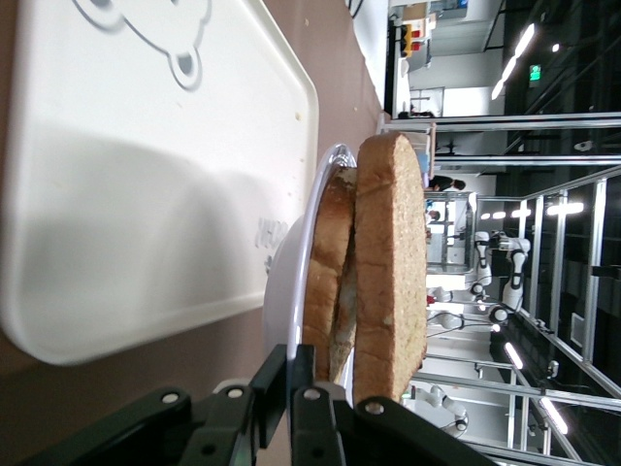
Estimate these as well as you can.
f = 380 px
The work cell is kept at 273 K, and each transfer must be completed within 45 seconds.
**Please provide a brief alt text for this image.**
A black gripper is positioned near sliced bread in a pale dish beside a tray, with robot arms and metal framing in the background.

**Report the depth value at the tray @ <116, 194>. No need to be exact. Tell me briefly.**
About 19 centimeters from the camera.

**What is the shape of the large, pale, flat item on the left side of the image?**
It is rectangular with rounded corners.

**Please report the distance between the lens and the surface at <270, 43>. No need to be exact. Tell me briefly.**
Approximately 37 centimeters.

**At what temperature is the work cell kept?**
273 K

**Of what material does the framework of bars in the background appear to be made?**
Silver-coloured metal

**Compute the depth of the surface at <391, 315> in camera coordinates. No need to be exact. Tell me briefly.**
17 centimeters, roughly.

